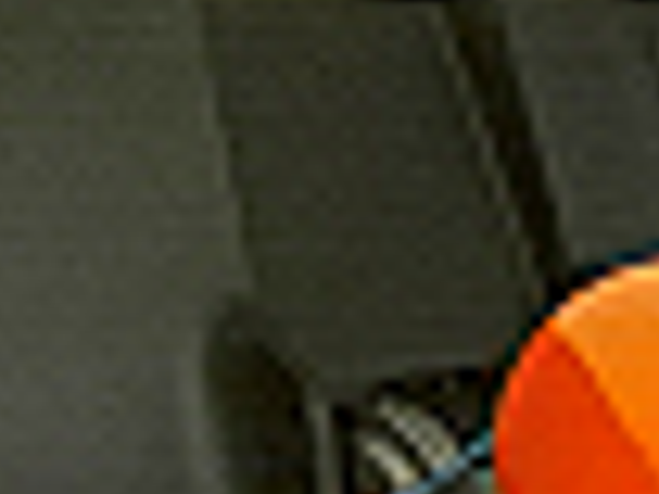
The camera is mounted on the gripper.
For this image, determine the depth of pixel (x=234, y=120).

60.0 centimeters.

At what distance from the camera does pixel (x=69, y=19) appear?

52.9 centimeters.

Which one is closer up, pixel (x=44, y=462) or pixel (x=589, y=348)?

Pixel (x=589, y=348).

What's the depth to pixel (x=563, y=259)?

63.0 centimeters.

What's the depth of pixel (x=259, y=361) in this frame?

49.8 centimeters.

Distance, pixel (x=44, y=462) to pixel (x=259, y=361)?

9.6 centimeters.

